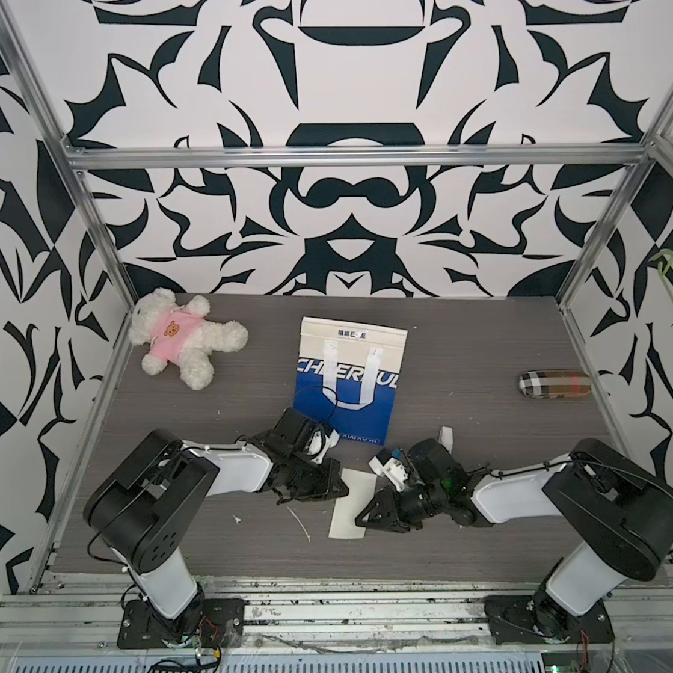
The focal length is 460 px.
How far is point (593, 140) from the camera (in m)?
0.942
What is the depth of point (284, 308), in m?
1.249
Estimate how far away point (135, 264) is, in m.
1.170
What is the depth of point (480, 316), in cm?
124.4
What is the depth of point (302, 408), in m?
0.878
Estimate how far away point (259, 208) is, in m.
1.059
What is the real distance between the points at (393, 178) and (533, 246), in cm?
41.2
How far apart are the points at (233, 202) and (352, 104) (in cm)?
34.2
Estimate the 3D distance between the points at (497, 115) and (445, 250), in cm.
33.5
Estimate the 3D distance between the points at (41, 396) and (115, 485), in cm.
53.0
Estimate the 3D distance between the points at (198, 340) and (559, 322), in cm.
92.2
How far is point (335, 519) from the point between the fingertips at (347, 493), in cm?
5.6
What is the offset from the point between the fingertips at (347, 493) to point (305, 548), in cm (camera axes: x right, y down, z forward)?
-7.9, 8.2, -5.6
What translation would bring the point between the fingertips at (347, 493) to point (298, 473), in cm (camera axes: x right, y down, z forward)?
-9.1, -6.8, -10.1
